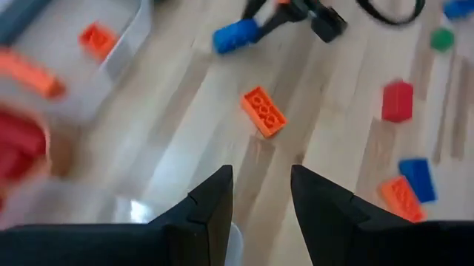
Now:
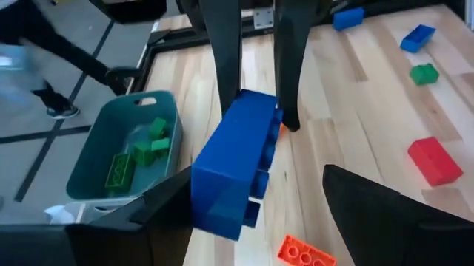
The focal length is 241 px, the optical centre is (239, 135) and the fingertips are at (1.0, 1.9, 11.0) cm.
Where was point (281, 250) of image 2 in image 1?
[249, 94]
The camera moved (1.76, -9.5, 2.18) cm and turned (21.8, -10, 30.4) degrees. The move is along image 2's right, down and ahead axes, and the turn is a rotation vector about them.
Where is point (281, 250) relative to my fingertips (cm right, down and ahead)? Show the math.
Same point in image 1: (249, 94)
Lens distortion: small
Corrected for the turn = (249, 94) rotated by (-21.8, 10, -30.4) degrees = (292, 172)
Disparity in y = 172 - 250 = -78 px
Pixels from centre = 172 - 135 = 37 px
Depth = (focal length × move down - pixels from centre × move ahead) / disparity = (241 × (-9.5) - 37 × 2.18) / (-78) = (-2289.5 - 80.66) / (-78) = -2370.16 / (-78) = 30.4 cm
Right of the camera = (x - centre x) × depth / focal length = (281 - 239) × 30.4 / 241 = 5.3 cm
Down from the camera = (y - centre y) × depth / focal length = (250 - 135) × 30.4 / 241 = 14.5 cm
Offset = (right, down, depth) - fingertips = (5.3, 14.5, 30.4) - (1.0, 1.9, 11.0) = (4.3, 12.6, 19.4) cm
Between the fingers? no
